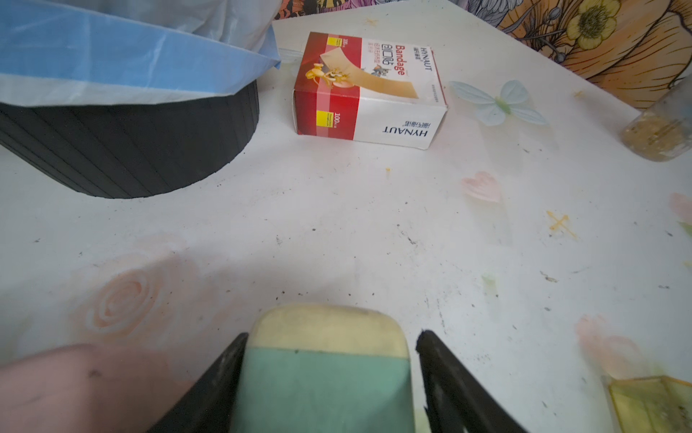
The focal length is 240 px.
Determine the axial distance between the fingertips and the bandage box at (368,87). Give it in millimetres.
174 millimetres
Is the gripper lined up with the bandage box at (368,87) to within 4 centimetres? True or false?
false
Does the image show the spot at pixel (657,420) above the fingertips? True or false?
false
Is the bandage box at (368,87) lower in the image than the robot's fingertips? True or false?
false
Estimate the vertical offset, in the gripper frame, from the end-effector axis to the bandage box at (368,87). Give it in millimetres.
up 81 millimetres
